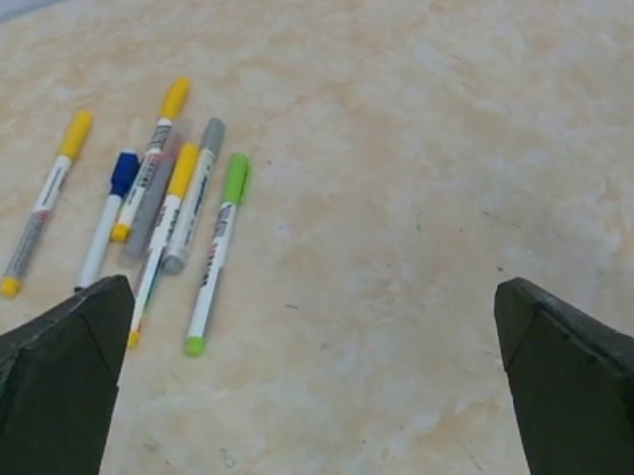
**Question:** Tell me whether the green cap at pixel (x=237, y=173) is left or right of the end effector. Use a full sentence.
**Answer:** To bring the tool in line with the green cap at pixel (x=237, y=173), nudge it left.

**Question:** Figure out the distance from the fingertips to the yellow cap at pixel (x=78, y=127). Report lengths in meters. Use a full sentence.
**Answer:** Measured at the fingertips, my distance to the yellow cap at pixel (x=78, y=127) is 0.323 meters.

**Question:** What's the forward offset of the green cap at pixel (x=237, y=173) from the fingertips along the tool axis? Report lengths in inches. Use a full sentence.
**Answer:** Measured along the approach axis, the fingertips are short of the green cap at pixel (x=237, y=173) by 7.8 inches.

